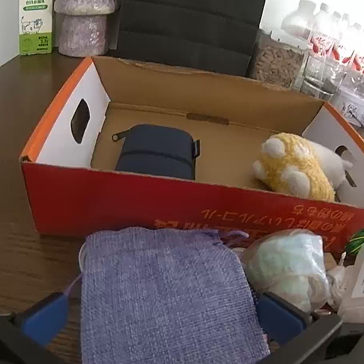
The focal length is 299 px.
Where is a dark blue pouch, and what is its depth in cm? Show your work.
Pixel: (157, 152)
Edges: (122, 146), (198, 155)
Apparent span = √((198 - 122)² + (155 - 146)²) = 77 px
Real span ≈ 7.3 cm
Depth = focal length · real span / apparent span = 299 · 7.3 / 77 = 28.3 cm
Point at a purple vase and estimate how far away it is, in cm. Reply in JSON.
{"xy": [83, 3], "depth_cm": 42.5}
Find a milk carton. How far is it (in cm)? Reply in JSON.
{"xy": [37, 7], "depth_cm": 44.6}
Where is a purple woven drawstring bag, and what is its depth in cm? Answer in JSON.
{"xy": [167, 294], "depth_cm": 16.5}
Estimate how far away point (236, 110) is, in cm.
37.6
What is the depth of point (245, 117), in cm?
38.2
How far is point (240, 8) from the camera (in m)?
0.42
